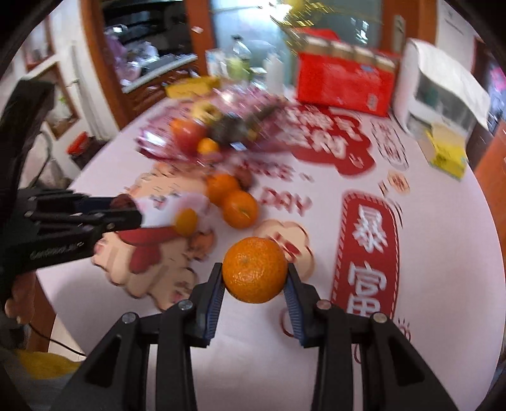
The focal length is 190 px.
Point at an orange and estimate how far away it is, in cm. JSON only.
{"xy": [255, 266], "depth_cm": 10.0}
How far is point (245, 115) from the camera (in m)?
0.373
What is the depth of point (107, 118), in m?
0.972
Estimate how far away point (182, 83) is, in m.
0.544
